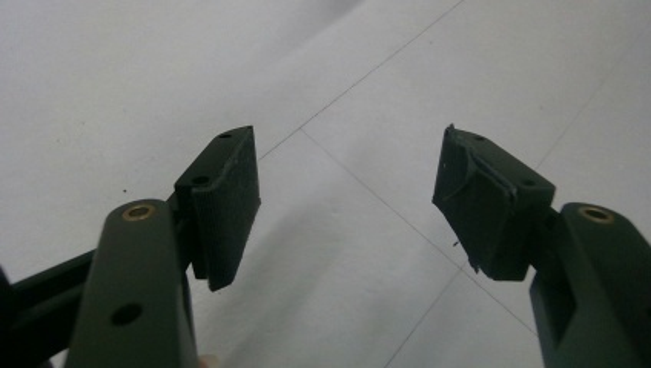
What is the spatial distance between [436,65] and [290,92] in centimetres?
8.0

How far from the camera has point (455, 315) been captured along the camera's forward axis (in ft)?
0.414

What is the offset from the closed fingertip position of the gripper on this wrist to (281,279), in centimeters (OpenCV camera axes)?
(-2.2, 4.1, 2.0)

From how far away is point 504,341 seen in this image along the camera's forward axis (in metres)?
0.123

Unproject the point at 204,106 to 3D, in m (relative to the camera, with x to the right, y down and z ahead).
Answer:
(-0.058, -0.038, 0.161)

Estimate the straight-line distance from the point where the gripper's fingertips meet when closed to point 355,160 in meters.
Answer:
0.047

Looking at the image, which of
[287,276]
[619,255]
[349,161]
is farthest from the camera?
[349,161]

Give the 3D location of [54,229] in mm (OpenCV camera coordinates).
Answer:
(-107, 18, 130)

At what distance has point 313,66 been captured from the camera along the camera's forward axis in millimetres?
176

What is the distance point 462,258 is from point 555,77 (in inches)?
4.71

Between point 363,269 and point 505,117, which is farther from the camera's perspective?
point 505,117

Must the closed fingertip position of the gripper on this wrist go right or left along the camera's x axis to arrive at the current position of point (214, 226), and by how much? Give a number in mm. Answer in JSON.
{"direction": "left", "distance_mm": 31}

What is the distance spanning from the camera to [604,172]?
158 mm

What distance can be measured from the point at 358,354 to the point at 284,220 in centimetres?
5.8

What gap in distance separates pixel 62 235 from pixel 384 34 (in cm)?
18.2

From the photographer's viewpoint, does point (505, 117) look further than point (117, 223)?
Yes

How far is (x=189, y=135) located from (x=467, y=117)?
13.4 centimetres

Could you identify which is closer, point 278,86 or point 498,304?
point 498,304

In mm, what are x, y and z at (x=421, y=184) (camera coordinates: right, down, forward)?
(43, 0, 150)

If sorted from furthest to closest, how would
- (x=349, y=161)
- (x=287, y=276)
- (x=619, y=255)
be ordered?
1. (x=349, y=161)
2. (x=287, y=276)
3. (x=619, y=255)

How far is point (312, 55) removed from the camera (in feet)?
0.591

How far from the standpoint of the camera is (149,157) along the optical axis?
0.147m

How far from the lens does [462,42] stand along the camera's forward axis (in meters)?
0.187

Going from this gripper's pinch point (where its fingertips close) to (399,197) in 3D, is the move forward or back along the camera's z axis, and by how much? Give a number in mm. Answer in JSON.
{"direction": "forward", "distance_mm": 39}

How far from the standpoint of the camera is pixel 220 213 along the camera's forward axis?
0.080 m

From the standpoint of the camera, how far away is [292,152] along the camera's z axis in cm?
15.3

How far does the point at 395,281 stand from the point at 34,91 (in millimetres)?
188
